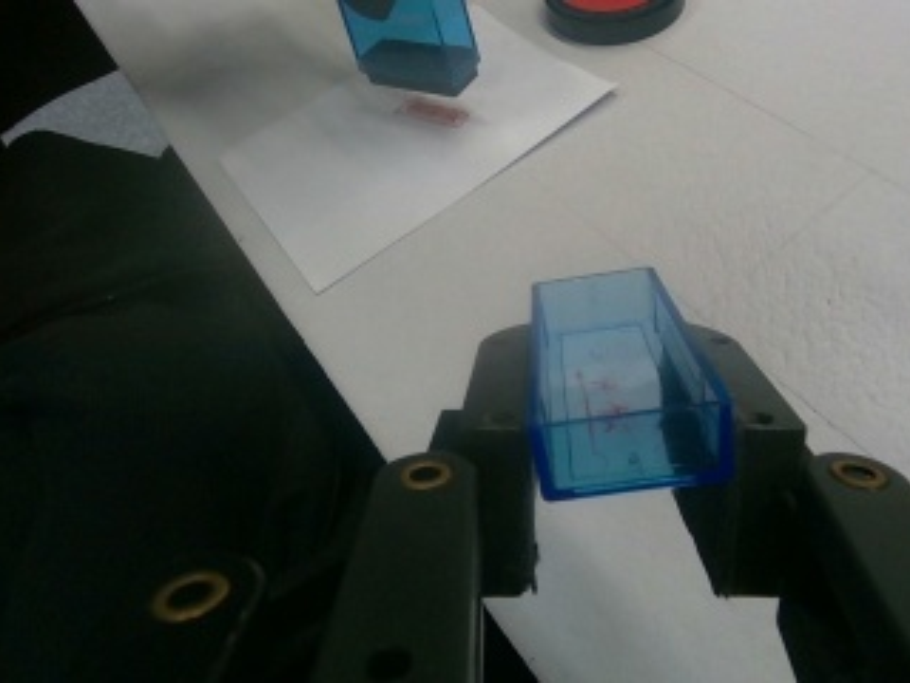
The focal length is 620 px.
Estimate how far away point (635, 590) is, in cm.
16.4
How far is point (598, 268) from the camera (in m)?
0.220
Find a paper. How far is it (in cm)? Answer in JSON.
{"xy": [365, 163], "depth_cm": 26.8}
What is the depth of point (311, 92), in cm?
30.2
